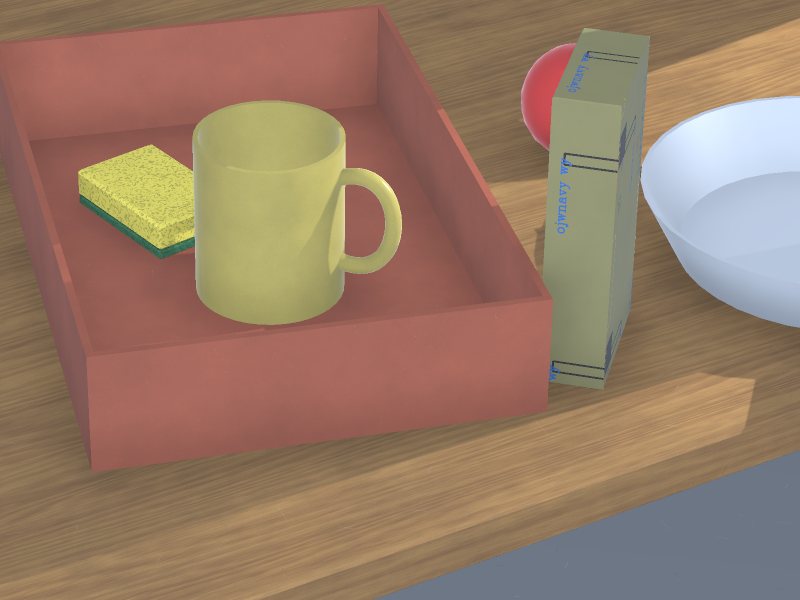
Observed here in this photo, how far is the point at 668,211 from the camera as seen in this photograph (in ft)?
5.755

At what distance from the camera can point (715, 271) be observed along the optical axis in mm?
1671

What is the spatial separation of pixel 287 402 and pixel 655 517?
1578mm

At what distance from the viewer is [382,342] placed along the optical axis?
1542 mm

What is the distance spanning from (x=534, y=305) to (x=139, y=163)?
1.105 ft

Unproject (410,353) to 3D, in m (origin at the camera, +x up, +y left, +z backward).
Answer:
(-0.029, -0.006, -1.551)

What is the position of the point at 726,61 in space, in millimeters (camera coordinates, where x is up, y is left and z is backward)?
(167, -228, -1970)

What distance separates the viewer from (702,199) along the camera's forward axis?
1.796m

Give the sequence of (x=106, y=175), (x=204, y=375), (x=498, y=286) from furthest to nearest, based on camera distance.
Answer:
1. (x=106, y=175)
2. (x=498, y=286)
3. (x=204, y=375)

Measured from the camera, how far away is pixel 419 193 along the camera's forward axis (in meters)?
1.798

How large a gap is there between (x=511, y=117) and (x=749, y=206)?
0.191 metres

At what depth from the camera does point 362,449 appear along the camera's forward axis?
156.1 centimetres

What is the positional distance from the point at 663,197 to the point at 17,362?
418 millimetres

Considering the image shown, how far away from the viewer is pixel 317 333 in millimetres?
1528

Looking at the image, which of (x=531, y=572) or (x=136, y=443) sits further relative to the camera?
(x=531, y=572)

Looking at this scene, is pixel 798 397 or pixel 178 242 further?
pixel 178 242

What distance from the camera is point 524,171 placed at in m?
1.831
